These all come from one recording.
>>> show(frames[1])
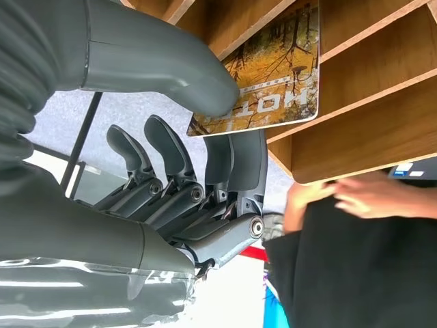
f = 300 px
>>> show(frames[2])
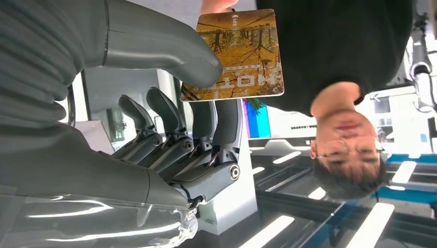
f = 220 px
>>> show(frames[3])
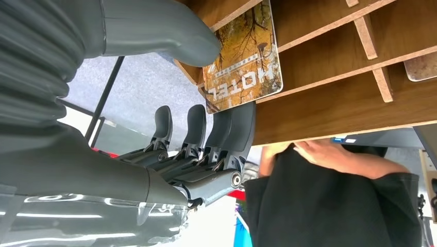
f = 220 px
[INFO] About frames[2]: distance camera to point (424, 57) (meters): 1.440
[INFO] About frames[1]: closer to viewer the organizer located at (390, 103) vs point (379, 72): point (379, 72)
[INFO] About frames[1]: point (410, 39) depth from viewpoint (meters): 0.098
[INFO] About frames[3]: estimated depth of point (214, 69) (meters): 0.131
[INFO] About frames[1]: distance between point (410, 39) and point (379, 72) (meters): 0.014
